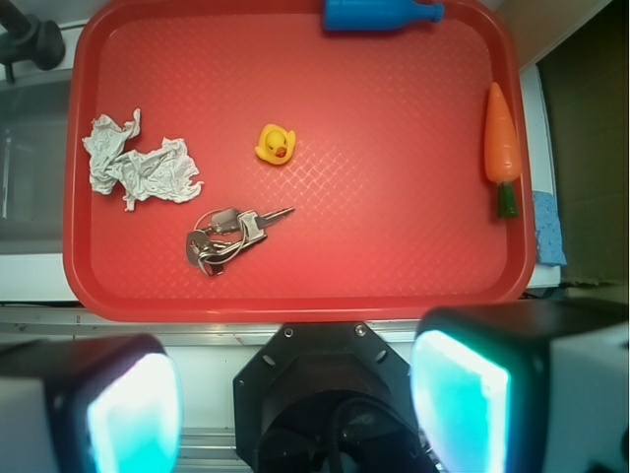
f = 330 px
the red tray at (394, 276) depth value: 285 mm.
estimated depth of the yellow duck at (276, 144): 267 mm.
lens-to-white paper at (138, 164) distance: 260 mm.
